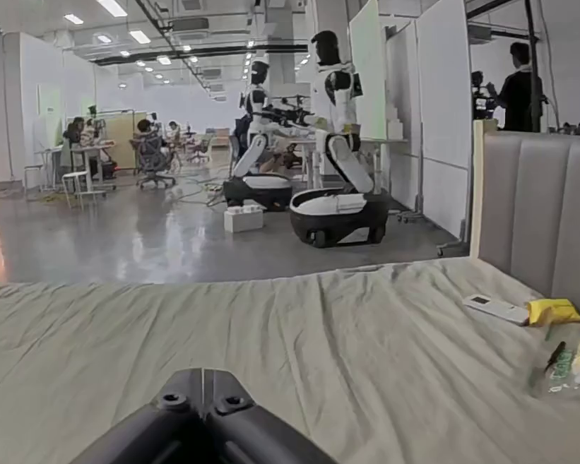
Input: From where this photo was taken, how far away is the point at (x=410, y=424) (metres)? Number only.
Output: 0.49
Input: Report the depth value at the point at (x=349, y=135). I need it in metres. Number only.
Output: 2.89
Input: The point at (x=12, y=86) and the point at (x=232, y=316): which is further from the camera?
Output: point at (x=12, y=86)
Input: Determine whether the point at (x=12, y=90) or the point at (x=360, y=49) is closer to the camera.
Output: point at (x=360, y=49)
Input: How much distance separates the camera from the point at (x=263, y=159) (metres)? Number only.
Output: 4.63
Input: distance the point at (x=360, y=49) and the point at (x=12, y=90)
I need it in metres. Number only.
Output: 5.74
